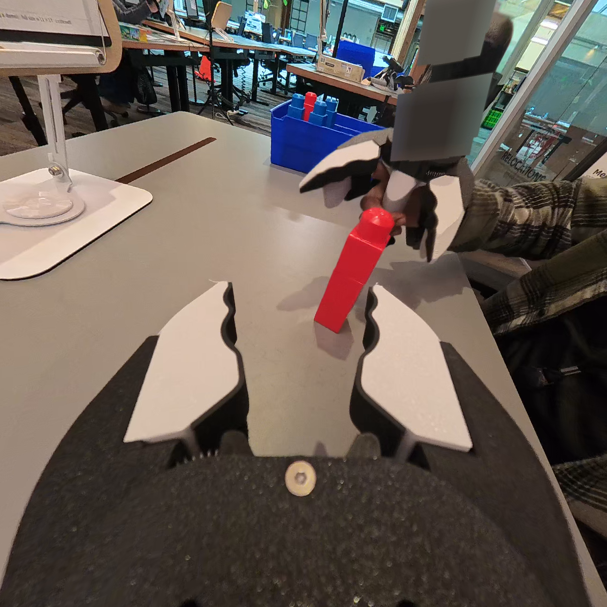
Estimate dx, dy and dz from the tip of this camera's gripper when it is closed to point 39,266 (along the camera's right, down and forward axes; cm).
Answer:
(-26.7, -2.8, 11.4)

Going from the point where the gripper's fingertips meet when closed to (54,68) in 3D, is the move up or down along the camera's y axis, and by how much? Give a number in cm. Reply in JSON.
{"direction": "up", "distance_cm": 22.3}

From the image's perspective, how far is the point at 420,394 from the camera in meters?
0.071

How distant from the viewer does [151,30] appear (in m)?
2.254

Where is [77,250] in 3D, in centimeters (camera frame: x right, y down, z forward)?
(-25.5, -6.0, 28.7)

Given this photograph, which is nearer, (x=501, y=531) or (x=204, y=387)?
(x=501, y=531)

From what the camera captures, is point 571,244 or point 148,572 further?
point 571,244

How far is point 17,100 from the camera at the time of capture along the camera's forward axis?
239.2 cm

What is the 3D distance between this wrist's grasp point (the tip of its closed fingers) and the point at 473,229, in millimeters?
298

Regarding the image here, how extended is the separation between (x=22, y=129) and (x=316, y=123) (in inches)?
113.26

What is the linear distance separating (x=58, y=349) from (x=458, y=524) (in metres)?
0.282

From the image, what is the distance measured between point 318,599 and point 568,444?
15.52 inches

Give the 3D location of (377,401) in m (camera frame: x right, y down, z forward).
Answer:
(0.020, 0.026, 0.069)

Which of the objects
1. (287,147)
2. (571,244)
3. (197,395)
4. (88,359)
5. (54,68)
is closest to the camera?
(197,395)

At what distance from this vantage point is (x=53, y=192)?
13.25 inches

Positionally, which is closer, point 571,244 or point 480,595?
point 480,595

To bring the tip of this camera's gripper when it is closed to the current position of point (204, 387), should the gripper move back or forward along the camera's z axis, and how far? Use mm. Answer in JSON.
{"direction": "back", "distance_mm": 73}

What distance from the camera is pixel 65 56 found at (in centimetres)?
24.6

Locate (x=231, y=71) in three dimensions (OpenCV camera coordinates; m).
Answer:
(-0.955, -3.093, 3.397)

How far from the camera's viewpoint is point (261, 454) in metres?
0.189

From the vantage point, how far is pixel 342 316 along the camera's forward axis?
266 millimetres

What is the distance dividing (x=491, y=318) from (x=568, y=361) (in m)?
0.147

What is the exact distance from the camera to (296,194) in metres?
0.516

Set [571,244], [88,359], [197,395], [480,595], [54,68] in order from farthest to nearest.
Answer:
[571,244], [54,68], [88,359], [197,395], [480,595]

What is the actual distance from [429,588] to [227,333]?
0.078 meters

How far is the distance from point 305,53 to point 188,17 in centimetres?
260.1

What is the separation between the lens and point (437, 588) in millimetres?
38
